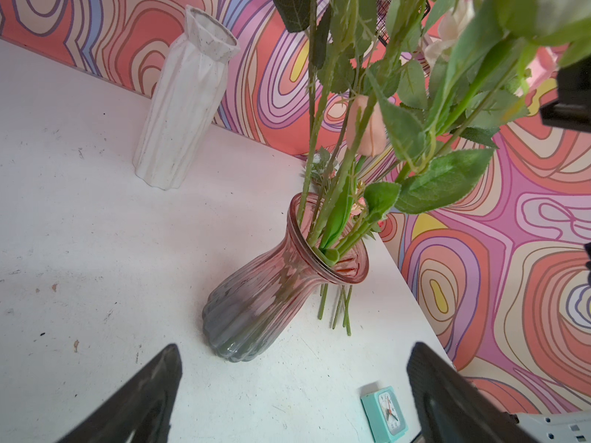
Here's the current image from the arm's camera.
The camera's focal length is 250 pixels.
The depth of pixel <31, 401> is 21.3cm.
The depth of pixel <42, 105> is 37.1cm.
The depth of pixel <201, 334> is 32.5cm.
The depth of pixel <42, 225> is 28.7cm.
